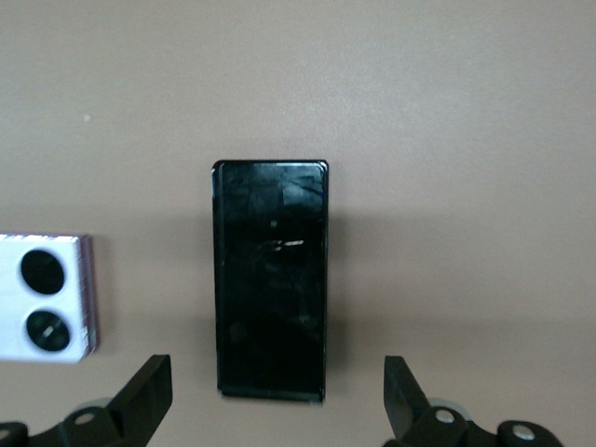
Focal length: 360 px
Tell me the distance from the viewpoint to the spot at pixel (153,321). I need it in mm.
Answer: roughly 245 mm
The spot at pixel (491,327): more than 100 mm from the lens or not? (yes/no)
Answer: yes
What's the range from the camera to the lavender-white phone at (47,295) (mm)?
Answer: roughly 231 mm
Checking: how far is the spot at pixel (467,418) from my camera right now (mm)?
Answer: roughly 239 mm
